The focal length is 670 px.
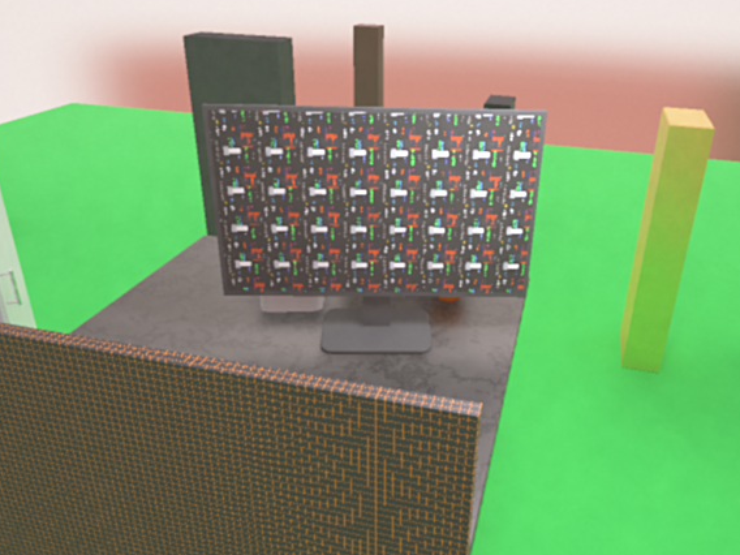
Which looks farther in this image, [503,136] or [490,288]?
[490,288]

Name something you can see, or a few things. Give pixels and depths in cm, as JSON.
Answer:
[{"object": "monitor", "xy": [374, 210], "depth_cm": 126.4}]

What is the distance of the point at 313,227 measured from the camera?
50.47 inches

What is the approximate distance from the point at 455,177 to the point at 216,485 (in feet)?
2.312

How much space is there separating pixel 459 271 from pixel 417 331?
0.154m

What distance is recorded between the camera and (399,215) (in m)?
1.267

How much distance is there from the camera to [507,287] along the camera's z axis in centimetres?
132.9

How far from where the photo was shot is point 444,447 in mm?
647

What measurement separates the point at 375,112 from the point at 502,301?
549mm

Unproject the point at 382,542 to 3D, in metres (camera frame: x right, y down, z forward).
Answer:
(0.014, 0.287, 0.729)

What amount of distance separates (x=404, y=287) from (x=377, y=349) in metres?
0.135

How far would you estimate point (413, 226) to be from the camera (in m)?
1.276

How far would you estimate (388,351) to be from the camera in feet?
4.288

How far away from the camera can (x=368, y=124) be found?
3.911 feet

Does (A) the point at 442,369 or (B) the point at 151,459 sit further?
(A) the point at 442,369

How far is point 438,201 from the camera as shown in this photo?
1252mm

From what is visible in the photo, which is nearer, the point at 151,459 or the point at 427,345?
the point at 151,459

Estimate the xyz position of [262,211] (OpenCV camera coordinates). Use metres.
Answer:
(-0.199, -0.122, 1.271)
